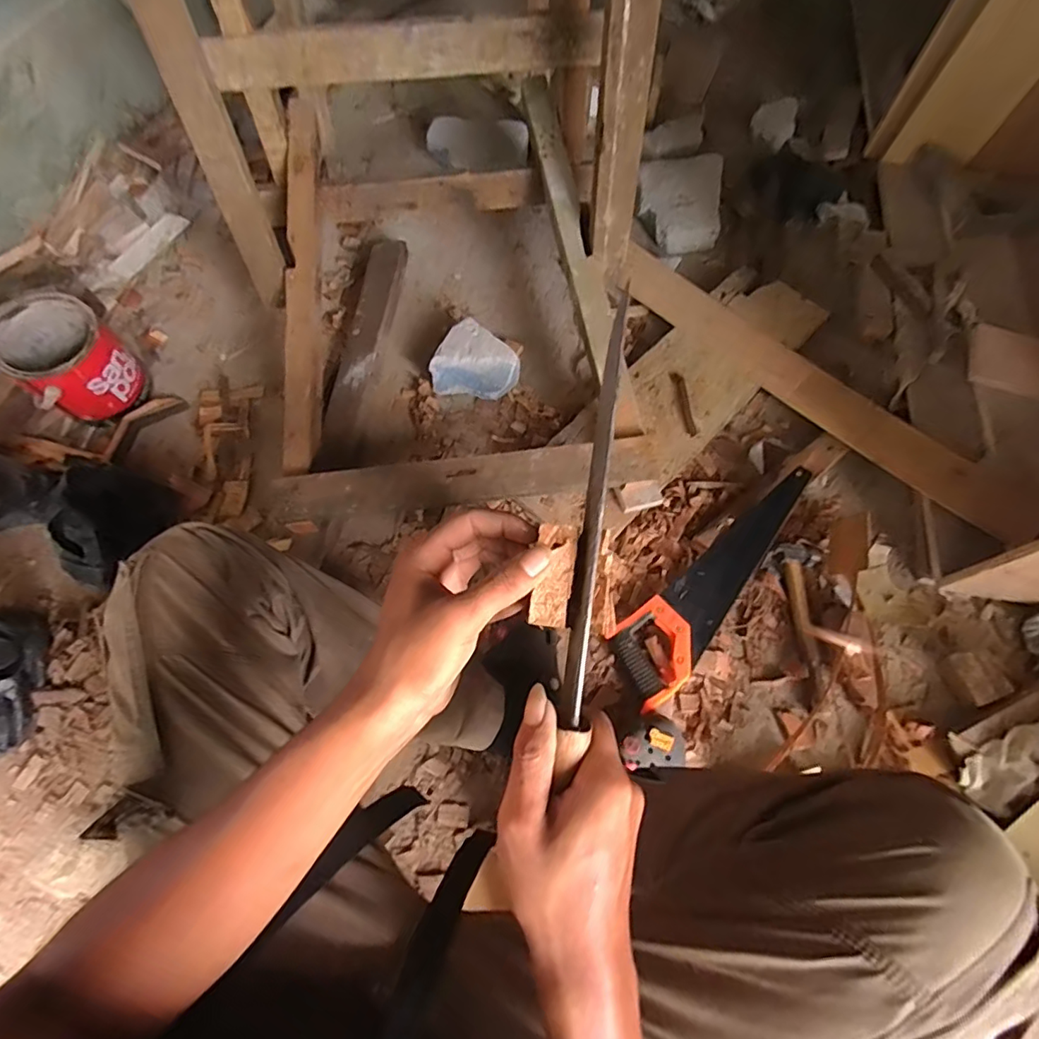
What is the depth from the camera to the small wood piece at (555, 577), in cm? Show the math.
Edge pixels: (559, 526), (546, 627)
Physical span parallel to the image plane: about 5.8 cm
Apparent span = sqrt((559 - 546)^2 + (627 - 526)^2) = 102 px
Focal length: about 540 px
Distance from the camera = focal length * physical span / apparent span = 540 * 5.8 / 102 = 30.7 cm
